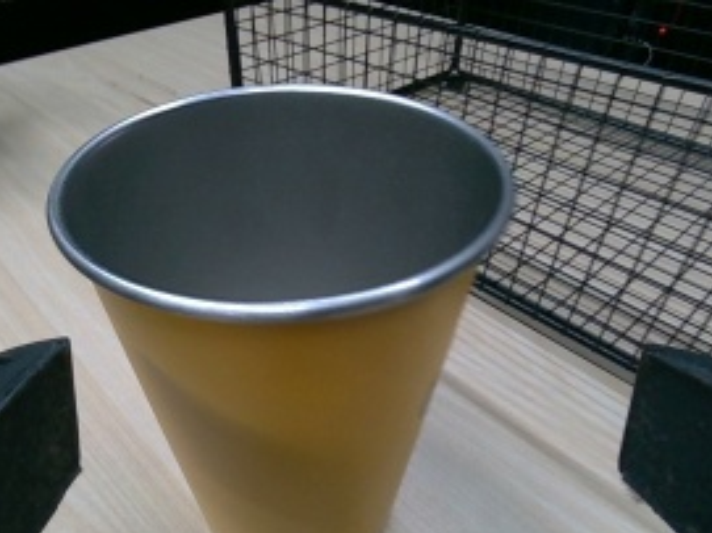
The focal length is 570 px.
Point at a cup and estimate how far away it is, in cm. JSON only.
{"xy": [287, 355], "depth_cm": 8.7}
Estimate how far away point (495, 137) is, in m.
0.364
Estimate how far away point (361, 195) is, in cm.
14.8
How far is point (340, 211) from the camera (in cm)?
15.4
